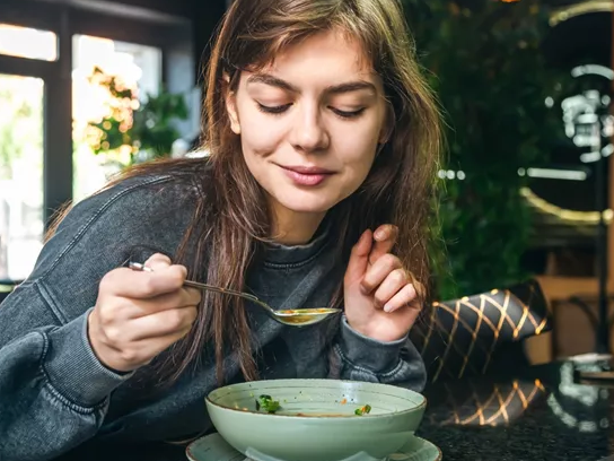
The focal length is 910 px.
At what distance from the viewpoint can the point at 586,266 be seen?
4840 millimetres

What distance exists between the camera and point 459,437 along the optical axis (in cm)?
101

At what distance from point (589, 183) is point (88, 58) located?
408cm

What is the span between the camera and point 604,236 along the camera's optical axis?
12.6 feet

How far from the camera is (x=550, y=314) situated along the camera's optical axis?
167cm

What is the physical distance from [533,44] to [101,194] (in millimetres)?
2395

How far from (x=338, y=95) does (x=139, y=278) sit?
0.37 metres

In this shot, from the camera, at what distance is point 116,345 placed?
79cm

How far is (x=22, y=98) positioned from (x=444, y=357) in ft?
19.0

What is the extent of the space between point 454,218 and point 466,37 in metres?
0.60

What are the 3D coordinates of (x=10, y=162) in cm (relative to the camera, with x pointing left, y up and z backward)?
(217, 50, -671)

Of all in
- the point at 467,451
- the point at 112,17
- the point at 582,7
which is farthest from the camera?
the point at 112,17

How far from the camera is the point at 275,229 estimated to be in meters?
1.16

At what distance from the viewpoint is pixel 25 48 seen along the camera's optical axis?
6.61m

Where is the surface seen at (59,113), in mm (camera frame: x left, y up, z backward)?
(1871, 882, -6904)

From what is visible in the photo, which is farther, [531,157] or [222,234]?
[531,157]

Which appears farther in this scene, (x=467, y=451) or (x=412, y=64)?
(x=412, y=64)

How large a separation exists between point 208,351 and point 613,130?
4.01 m

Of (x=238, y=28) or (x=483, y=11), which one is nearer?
(x=238, y=28)

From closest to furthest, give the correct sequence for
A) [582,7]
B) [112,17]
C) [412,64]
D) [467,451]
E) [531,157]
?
[467,451] < [412,64] < [531,157] < [582,7] < [112,17]

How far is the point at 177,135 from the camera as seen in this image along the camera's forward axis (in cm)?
439

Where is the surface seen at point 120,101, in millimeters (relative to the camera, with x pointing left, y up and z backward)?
(884, 612, -4327)

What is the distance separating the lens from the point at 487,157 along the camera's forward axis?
3.04 meters
